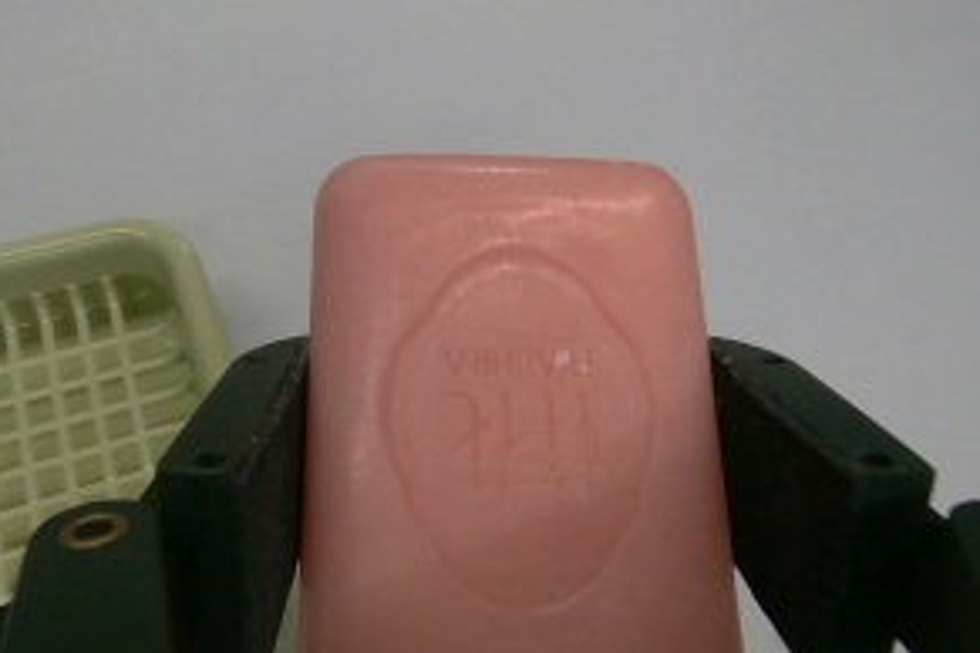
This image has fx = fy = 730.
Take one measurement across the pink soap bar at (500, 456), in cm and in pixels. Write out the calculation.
True size ≈ 4.3 cm
Endpoints: (311, 456), (715, 456)
Apparent size = 715 - 311 = 404 px
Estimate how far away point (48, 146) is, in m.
0.24
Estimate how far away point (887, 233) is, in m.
0.26
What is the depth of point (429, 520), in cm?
7.1
